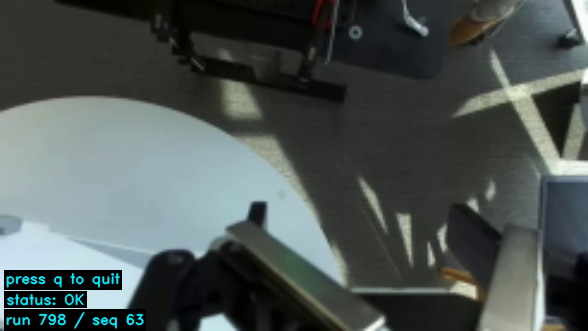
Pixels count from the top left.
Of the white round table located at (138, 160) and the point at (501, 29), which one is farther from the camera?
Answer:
point at (501, 29)
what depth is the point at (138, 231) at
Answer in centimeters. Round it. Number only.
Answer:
64
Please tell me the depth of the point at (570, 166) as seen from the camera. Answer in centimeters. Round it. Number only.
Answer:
144
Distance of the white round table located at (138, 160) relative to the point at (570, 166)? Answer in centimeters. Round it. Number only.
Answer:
167
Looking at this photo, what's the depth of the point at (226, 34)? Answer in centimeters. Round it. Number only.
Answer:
51
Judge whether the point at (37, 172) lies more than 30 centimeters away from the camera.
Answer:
yes
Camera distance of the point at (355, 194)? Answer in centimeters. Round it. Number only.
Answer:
141
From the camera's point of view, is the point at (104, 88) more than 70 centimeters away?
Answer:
yes
